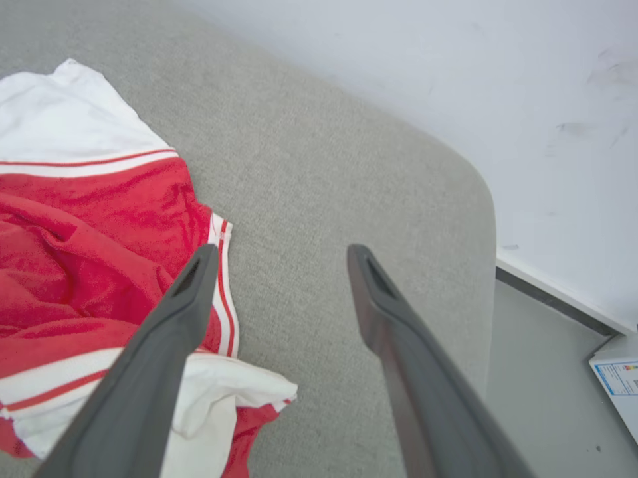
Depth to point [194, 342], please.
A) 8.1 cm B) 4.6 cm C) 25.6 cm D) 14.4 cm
A
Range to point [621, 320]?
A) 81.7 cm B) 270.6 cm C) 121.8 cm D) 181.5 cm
A
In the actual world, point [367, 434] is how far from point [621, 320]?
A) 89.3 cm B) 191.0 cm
A
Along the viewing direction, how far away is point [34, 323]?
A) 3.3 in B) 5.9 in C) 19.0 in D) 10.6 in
B
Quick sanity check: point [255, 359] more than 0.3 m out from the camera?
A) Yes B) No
B
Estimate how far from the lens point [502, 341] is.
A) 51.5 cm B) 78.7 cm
B
